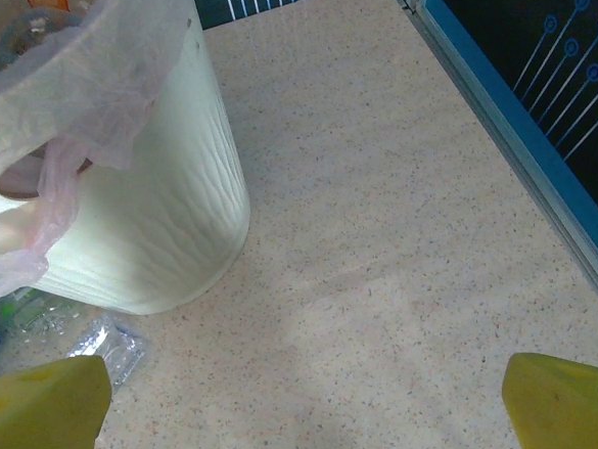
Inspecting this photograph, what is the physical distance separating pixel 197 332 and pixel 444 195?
0.980 ft

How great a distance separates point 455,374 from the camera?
1.186 ft

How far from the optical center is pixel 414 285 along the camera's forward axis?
40.0 centimetres

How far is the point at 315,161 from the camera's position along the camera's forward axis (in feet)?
1.56

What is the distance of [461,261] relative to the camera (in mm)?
406

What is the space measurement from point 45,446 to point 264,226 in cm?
37.5

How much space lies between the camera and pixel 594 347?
1.180ft

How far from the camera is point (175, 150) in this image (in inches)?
9.42

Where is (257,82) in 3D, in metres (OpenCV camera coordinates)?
(-0.056, -0.191, 0.537)

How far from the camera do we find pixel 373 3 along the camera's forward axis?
0.58 meters

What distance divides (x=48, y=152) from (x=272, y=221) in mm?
293

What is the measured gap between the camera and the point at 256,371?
0.38 m

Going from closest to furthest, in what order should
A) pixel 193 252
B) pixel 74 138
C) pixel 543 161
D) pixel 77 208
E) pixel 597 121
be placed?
pixel 74 138 → pixel 77 208 → pixel 193 252 → pixel 597 121 → pixel 543 161

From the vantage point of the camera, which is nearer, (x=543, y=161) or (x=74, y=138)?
(x=74, y=138)

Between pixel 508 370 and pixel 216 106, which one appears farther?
pixel 216 106

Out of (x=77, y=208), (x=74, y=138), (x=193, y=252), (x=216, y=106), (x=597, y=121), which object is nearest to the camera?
(x=74, y=138)

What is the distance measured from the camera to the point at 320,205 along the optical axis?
17.67 inches

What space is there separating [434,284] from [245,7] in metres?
0.47

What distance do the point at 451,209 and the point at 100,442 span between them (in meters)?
0.42

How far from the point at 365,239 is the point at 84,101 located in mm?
315

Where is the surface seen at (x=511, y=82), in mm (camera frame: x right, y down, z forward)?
(265, -177, 495)

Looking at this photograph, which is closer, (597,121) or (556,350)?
(556,350)

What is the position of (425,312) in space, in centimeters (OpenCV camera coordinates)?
(12.3, 8.5, 38.8)
